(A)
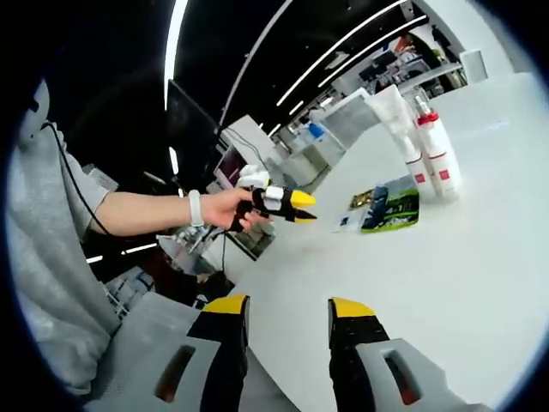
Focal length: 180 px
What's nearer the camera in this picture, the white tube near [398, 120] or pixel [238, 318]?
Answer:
Pixel [238, 318]
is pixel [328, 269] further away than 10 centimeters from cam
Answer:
Yes
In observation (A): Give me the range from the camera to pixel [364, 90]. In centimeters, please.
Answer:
83.3 centimeters
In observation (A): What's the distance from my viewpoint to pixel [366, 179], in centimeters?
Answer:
45.7 centimeters
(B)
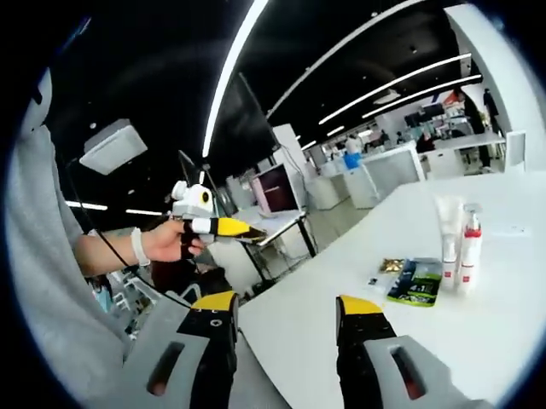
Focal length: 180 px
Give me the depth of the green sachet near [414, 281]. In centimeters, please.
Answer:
30.3 centimeters
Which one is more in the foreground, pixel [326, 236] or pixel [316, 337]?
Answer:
Pixel [316, 337]
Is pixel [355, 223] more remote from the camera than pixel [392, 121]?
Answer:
No
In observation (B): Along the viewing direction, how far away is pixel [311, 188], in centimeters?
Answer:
380.4 centimeters
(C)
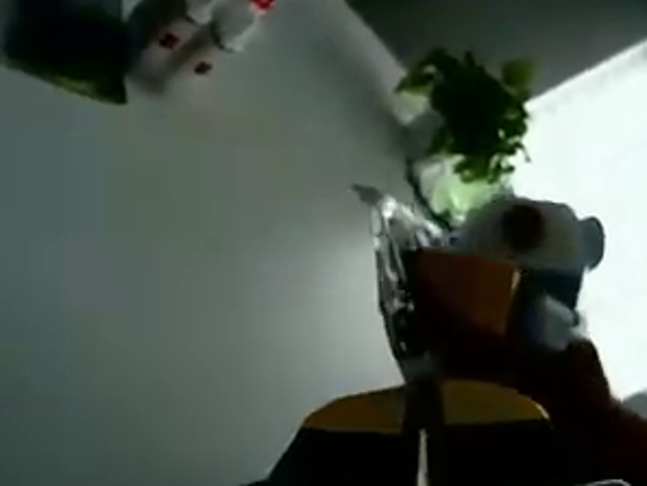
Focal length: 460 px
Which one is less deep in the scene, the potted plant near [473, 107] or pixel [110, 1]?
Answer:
Pixel [110, 1]
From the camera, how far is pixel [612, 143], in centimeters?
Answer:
221.1 centimeters
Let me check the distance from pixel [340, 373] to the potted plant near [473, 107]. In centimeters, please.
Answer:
86.0 centimeters
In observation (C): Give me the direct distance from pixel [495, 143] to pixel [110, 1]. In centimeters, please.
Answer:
99.0 centimeters
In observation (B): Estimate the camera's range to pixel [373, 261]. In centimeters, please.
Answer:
46.4 centimeters
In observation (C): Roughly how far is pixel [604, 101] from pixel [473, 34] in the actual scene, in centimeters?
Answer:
95.9 centimeters
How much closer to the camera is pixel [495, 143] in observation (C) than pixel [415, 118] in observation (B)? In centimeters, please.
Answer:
264.7 centimeters
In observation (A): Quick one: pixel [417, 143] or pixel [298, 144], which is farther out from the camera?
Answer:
Pixel [298, 144]
